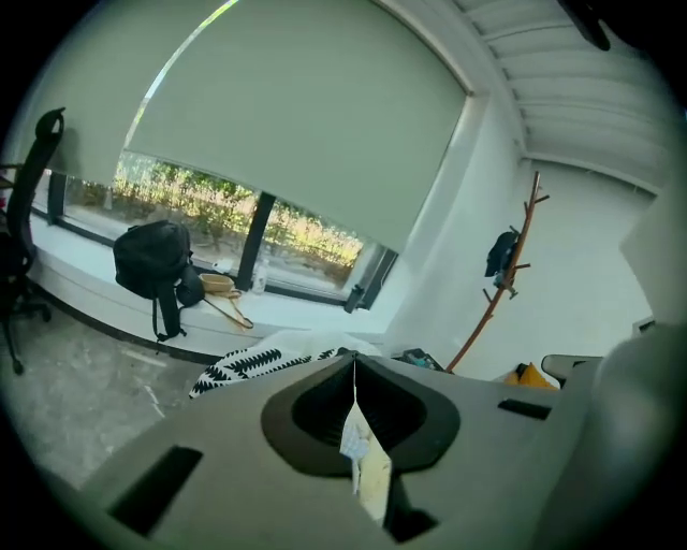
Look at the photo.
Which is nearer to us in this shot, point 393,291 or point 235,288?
Point 235,288.

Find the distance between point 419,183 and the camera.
94.4 cm.

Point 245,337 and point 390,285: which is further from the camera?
Point 390,285.

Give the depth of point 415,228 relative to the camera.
107.6 cm.

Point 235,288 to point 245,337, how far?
29.3 cm.

